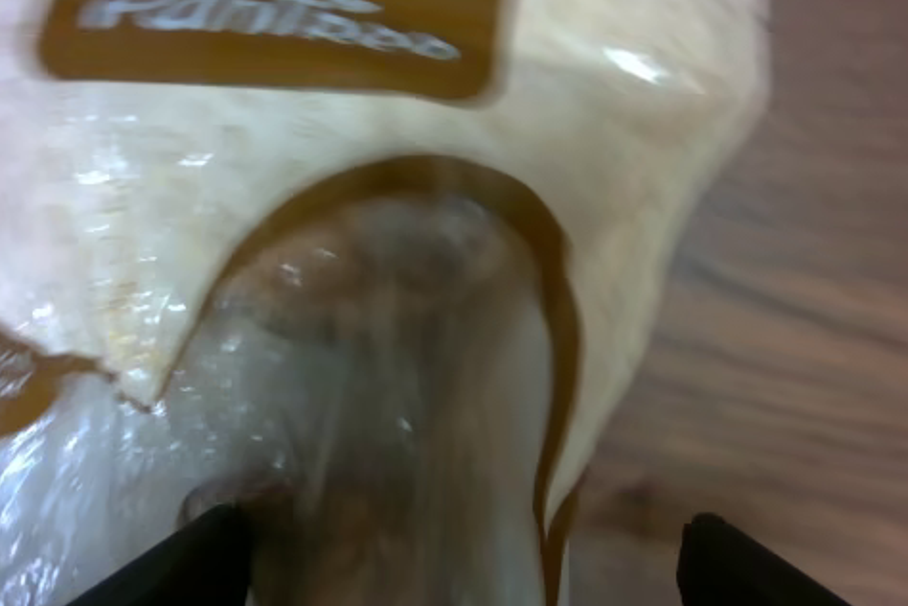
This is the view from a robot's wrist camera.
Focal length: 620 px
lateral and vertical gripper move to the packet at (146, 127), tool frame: 0.06m to the left and 0.06m up
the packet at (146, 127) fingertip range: 0.09m
